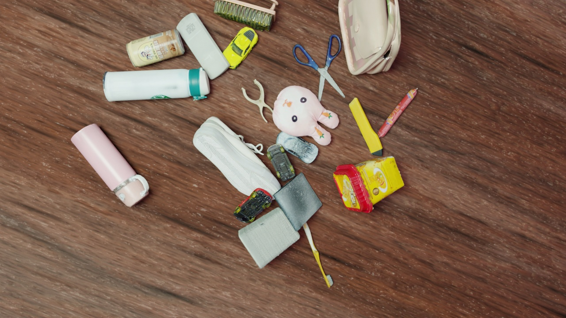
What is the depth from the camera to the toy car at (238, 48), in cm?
93.9
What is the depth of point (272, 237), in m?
0.885
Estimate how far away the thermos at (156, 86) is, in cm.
91.3
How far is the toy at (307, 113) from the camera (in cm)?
94.1
